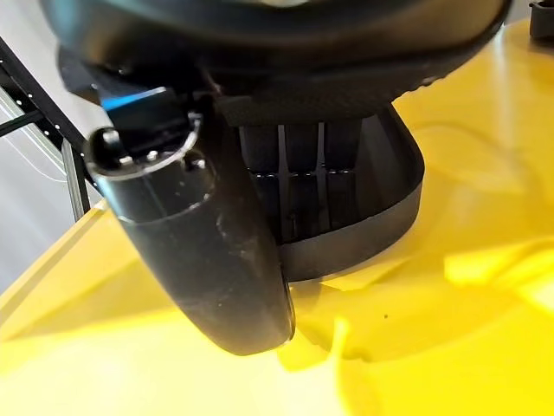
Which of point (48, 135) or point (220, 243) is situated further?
point (48, 135)

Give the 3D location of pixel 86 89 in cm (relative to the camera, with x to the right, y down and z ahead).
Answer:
(-4.0, -2.6, 5.6)

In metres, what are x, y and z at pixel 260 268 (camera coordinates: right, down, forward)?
(-0.004, 0.013, 0.065)

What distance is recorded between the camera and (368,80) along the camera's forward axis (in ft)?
0.183

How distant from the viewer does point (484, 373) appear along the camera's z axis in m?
0.085

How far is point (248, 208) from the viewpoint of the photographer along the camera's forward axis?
0.061 m

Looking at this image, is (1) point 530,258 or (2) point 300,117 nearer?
(2) point 300,117

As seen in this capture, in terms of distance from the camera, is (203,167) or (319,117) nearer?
(203,167)

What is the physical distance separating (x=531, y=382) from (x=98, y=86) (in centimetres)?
13.8

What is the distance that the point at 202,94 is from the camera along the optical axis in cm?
5.6

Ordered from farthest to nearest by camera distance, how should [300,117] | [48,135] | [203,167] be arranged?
1. [48,135]
2. [300,117]
3. [203,167]

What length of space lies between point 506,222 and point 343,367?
0.335ft

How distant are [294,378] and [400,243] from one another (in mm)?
82

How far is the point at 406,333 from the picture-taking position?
105mm

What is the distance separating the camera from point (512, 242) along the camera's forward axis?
4.57 inches

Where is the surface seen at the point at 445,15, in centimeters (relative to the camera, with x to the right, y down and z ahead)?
(2.9, -3.3, 4.5)

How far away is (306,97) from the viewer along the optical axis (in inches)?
2.42

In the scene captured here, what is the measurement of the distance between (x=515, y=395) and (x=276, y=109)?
4.28 inches

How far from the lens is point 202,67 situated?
5.0 cm

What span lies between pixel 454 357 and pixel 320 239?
0.062 meters

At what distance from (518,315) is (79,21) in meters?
0.147

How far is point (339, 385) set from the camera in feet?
0.327

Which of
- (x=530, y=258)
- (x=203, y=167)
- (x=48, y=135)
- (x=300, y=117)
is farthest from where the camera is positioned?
(x=48, y=135)
